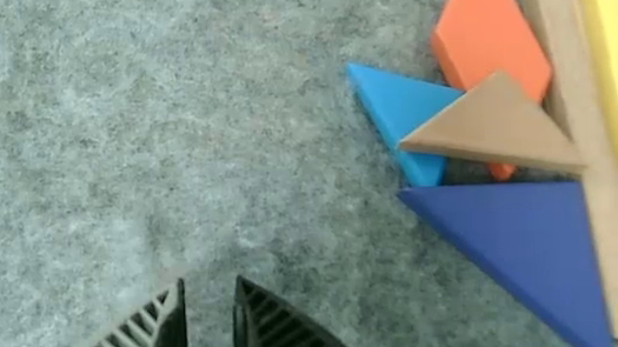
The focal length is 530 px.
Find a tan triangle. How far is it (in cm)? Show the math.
Pixel: (494, 128)
Opposite edges: (490, 162), (503, 71)
Size in pixels = √((503 − 490)² + (162 − 71)²) = 92 px
Physical size ≈ 2.7 cm
Distance = focal length × physical size / size in pixels = 530 × 2.7 / 92 = 15.6 cm
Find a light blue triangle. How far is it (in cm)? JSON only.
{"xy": [394, 105], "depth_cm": 15.2}
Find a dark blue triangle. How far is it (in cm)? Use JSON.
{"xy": [530, 239], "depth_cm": 14.1}
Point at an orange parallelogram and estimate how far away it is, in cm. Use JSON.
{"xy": [489, 27], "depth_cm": 16.0}
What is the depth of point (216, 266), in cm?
15.0
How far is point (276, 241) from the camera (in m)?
0.150
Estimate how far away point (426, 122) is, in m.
0.146
